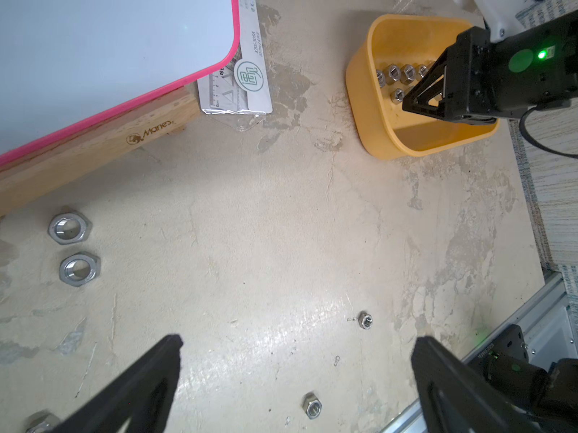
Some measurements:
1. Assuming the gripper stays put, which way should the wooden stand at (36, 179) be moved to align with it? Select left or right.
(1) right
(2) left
(1)
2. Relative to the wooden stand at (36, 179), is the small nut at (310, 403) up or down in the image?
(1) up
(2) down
(2)
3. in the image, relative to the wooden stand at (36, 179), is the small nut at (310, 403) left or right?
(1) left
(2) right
(2)
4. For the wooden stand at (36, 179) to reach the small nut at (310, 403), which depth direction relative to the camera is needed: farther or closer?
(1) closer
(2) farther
(2)
